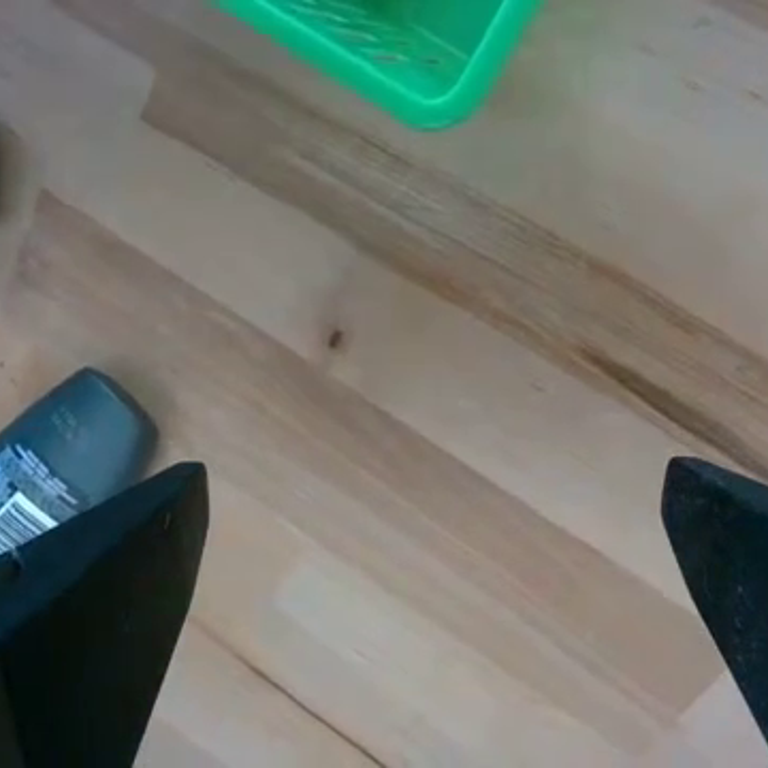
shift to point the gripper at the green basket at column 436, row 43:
Left by 0.001 m and up by 0.072 m
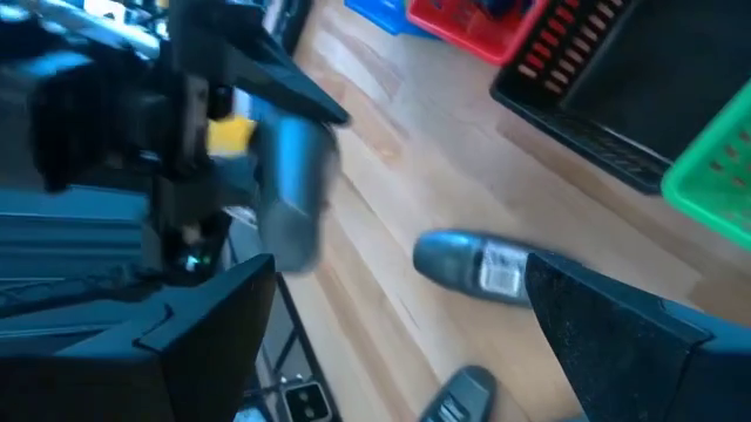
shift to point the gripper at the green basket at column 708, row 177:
Right by 0.126 m and up by 0.014 m
